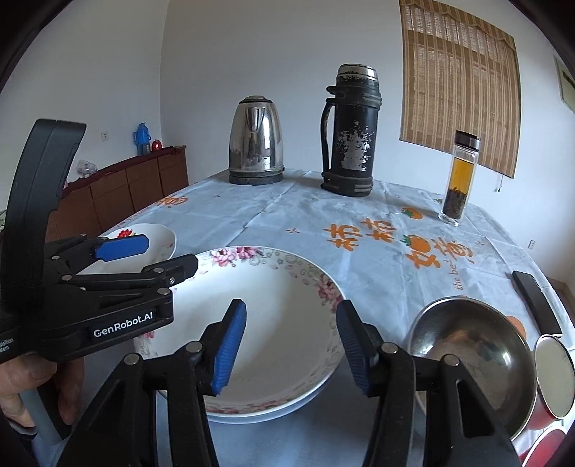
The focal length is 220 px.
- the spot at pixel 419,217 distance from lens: 0.428 meters
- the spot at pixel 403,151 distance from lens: 1.467 meters
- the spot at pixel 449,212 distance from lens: 0.413 meters
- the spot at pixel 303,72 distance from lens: 1.372 meters
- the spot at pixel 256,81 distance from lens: 1.518 meters
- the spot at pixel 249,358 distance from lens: 0.159 meters
